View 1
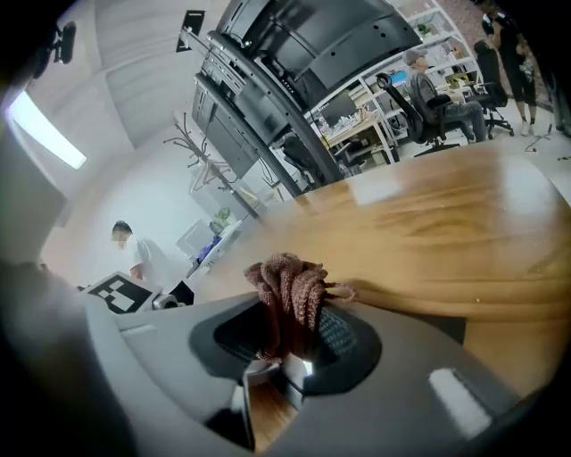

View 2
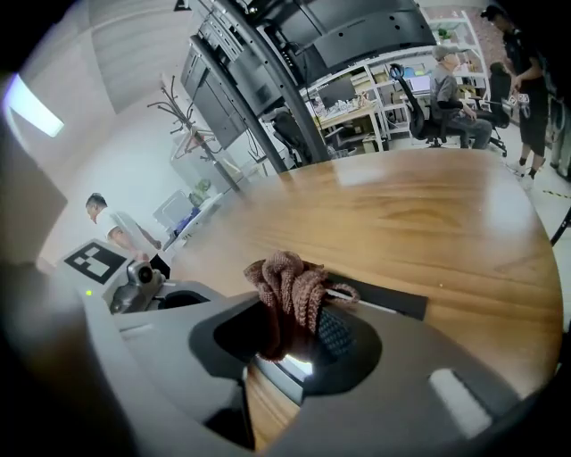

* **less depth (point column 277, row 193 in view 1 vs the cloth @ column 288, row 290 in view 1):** The cloth @ column 288, row 290 in view 1.
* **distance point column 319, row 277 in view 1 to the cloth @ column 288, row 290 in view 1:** 0.9 inches.
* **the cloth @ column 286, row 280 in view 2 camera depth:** 3.5 inches.
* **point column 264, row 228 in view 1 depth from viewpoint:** 21.5 inches.
